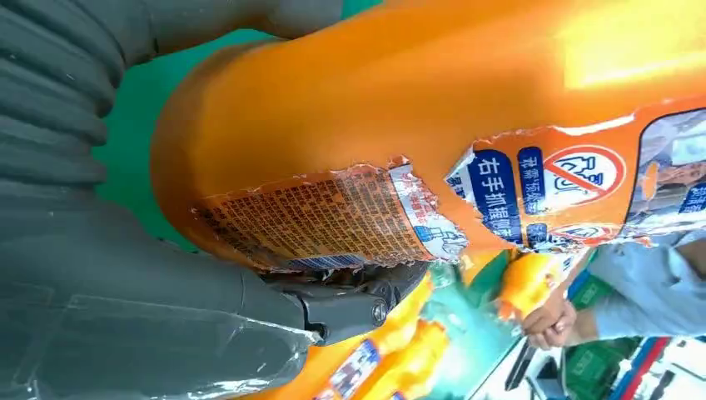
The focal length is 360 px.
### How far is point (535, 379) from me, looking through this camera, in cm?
94.7 centimetres.

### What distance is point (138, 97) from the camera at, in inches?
8.1 inches.

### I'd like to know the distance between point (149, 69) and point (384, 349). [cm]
29.3 centimetres.

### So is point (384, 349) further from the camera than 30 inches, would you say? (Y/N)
N.

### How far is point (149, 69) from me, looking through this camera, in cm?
20.4 centimetres.

